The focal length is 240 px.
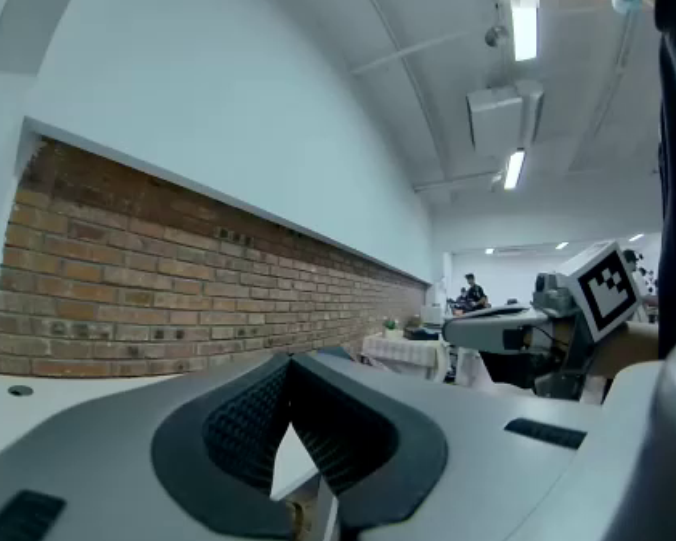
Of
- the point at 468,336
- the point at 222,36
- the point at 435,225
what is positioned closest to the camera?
the point at 468,336

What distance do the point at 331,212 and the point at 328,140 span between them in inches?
19.36

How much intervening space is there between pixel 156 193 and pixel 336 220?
102.2cm

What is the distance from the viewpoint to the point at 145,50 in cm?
41.8

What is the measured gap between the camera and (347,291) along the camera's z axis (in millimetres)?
1927

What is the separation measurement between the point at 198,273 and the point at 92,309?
39.1 cm

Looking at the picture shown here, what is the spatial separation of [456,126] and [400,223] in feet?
5.588

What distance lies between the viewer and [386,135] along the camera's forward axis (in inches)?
106.87

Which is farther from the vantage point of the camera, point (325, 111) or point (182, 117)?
point (325, 111)

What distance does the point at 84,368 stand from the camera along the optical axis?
458 millimetres

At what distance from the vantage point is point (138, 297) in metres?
0.621

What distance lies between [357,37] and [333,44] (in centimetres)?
24.8

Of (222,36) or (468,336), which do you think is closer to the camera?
(468,336)

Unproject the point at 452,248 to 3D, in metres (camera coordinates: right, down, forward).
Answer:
(2.375, -0.423, 4.982)

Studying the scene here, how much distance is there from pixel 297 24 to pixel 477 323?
1.998m

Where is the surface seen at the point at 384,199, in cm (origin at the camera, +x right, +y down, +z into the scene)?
(47.6, -69.2, 237.5)

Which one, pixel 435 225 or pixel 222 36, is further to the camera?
pixel 435 225

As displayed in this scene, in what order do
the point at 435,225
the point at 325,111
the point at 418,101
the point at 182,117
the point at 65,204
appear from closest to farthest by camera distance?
the point at 65,204
the point at 182,117
the point at 325,111
the point at 418,101
the point at 435,225

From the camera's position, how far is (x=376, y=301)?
2509 millimetres

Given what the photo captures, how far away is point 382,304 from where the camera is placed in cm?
268.2

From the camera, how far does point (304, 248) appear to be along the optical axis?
4.674 ft

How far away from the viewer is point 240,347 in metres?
0.995

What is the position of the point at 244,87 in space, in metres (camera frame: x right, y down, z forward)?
(-0.370, -0.780, 0.806)
